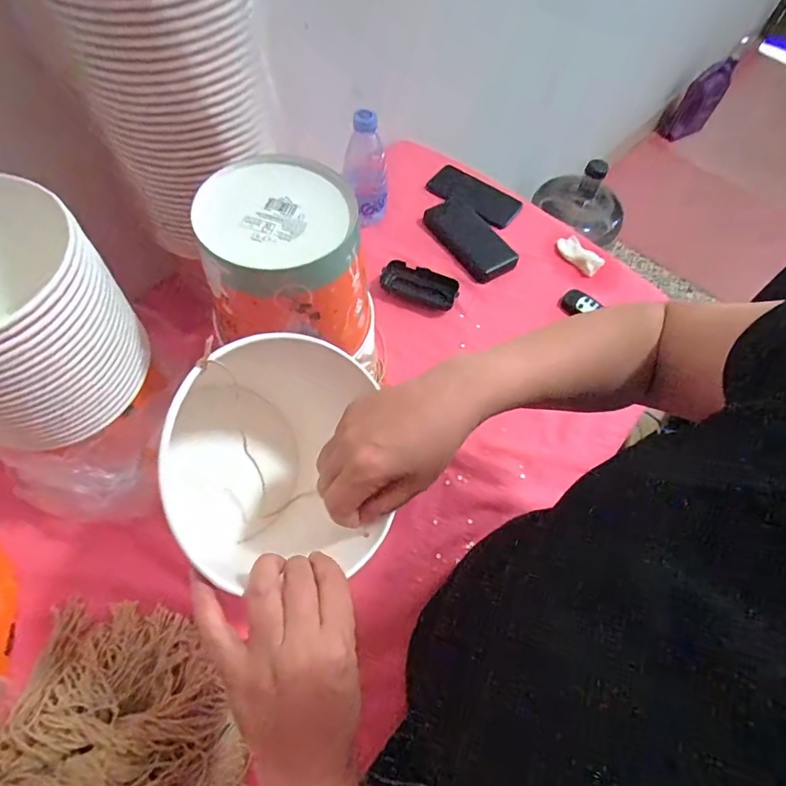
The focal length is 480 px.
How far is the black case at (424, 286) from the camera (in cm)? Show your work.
Edges: (381, 271), (455, 299)
Physical size ≈ 11.5 cm
Size in pixels = sqrt((455 - 381)^2 + (299 - 271)^2) = 79 px
Depth = focal length * physical size / size in pixels = 480 * 11.5 / 79 = 69.9 cm
